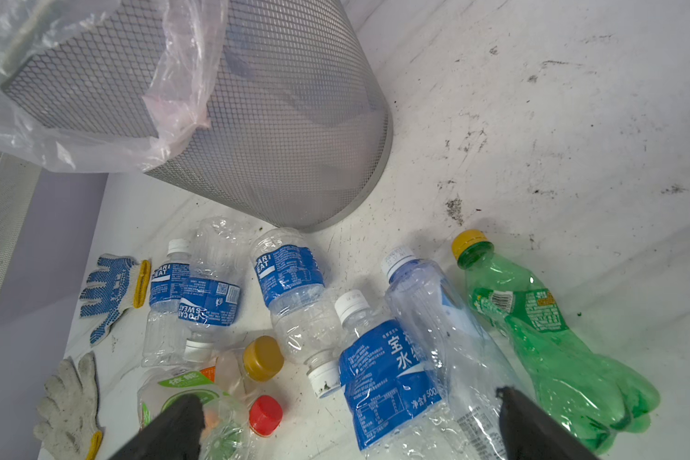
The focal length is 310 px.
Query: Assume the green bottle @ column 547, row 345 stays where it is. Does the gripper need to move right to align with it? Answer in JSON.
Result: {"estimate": true}
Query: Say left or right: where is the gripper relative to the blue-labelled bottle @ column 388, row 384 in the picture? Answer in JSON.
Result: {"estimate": "left"}
